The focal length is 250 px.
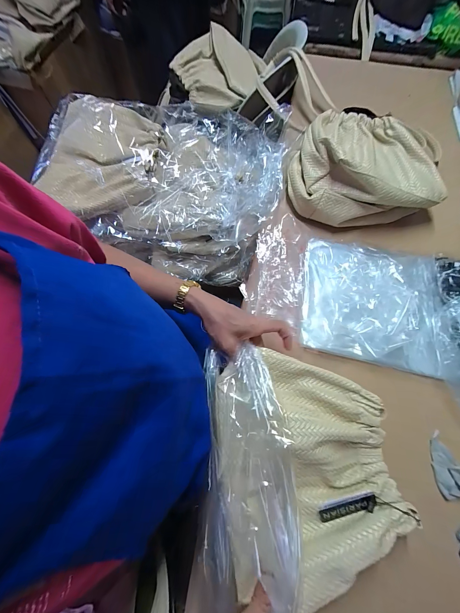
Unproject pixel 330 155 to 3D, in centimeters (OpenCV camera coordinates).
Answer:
(19.3, -29.0, 47.6)

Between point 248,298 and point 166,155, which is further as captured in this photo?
point 166,155

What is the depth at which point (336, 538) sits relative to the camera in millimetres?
295

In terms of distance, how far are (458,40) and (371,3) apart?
0.411m

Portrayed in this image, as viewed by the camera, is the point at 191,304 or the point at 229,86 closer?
the point at 191,304

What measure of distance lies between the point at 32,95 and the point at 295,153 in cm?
138.7

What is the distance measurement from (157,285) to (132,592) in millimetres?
460

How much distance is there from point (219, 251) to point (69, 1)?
160.3 centimetres

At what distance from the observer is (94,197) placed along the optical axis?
50.4 cm

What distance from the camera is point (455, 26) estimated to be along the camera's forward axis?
0.829 m

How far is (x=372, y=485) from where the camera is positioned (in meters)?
0.325

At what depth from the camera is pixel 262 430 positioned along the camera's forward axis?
31.4 centimetres

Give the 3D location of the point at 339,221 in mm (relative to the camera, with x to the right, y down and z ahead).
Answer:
(221, -172, 499)

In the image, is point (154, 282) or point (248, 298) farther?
point (248, 298)

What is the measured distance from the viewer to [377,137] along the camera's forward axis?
0.562 m

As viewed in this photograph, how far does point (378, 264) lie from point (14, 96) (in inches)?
67.73

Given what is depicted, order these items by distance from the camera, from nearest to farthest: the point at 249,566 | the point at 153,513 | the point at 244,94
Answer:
the point at 153,513
the point at 249,566
the point at 244,94

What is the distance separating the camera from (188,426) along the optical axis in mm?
269

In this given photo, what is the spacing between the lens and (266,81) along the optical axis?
704mm

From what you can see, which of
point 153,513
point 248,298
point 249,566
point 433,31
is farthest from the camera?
point 433,31

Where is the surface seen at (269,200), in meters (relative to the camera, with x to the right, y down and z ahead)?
(0.078, -0.210, 0.489)

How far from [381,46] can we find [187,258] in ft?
3.769

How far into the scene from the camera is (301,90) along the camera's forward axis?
2.398ft
